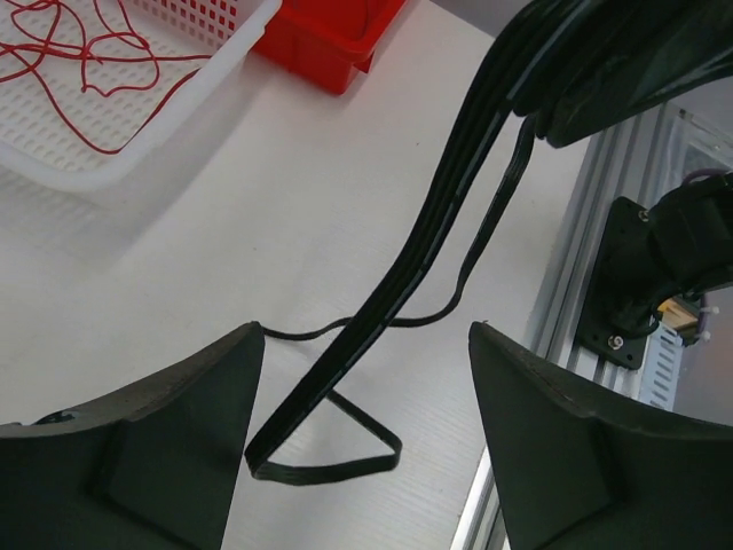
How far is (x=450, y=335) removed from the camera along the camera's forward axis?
1.367 feet

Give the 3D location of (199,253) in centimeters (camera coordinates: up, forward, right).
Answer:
(2.5, 38.9, -14.7)

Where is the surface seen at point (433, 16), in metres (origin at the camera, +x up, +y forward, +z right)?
(0.340, 0.571, 0.082)

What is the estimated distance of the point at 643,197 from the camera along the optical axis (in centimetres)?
54.0

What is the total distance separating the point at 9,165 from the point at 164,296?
136 mm

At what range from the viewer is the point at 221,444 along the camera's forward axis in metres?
0.111

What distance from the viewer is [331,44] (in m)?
0.413

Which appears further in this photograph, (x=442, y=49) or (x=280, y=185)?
(x=442, y=49)

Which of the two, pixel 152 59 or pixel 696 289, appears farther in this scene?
pixel 152 59

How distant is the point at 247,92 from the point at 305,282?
0.709ft

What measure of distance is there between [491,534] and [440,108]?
43.4 cm

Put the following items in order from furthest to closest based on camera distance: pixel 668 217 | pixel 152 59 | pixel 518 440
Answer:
pixel 152 59 → pixel 668 217 → pixel 518 440

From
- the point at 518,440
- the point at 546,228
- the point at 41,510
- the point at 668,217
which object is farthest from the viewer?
the point at 546,228

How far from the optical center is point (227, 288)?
0.383 metres

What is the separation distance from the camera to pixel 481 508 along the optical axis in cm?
36.7

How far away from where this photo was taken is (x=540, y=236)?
0.483 m

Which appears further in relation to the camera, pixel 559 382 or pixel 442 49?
pixel 442 49

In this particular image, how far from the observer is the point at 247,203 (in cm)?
41.7

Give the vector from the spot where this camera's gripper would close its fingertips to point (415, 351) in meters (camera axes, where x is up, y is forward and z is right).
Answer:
(-0.045, 0.253, 0.043)

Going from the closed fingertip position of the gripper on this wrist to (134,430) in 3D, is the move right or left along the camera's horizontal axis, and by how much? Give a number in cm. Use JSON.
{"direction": "left", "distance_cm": 3.6}

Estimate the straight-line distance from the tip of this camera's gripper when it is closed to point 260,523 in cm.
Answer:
25.0

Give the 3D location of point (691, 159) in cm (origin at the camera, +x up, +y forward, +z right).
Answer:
(16.2, 59.0, 42.8)

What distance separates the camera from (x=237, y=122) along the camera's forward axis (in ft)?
1.462

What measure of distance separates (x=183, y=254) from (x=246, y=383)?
28.5 cm

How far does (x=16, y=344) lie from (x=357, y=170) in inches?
12.76

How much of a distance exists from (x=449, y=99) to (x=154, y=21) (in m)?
0.325

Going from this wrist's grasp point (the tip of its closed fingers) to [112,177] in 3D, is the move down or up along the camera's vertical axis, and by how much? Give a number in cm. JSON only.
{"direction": "up", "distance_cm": 8.5}
